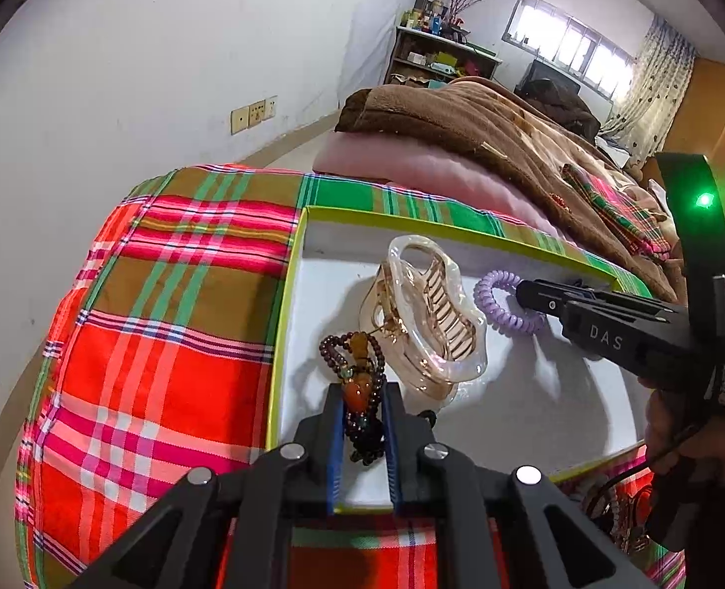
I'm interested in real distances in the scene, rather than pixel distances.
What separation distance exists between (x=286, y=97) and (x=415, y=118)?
3.181 ft

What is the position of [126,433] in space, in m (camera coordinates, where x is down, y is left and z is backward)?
(0.060, 0.107, -0.096)

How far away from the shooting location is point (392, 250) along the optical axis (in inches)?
6.24

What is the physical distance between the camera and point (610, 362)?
18.9 cm

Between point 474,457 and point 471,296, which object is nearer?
point 474,457

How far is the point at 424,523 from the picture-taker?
10.5 cm

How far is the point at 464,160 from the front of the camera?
1.200 ft

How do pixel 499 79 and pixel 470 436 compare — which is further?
pixel 499 79

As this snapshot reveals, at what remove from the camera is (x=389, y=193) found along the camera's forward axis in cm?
24.6

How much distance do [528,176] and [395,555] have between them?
0.467 meters

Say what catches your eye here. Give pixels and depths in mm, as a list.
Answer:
- orange bead [360, 393]: 115 mm
- plaid cloth [168, 320]: 138 mm

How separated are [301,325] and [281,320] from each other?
39 mm

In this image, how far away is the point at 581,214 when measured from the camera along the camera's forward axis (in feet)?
1.517

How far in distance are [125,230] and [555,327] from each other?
325 mm

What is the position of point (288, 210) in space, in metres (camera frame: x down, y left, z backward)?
(-0.061, 0.054, -0.211)

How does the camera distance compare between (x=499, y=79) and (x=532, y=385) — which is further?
(x=499, y=79)

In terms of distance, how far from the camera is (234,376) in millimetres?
132

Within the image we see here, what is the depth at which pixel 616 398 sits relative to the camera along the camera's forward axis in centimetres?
16.8
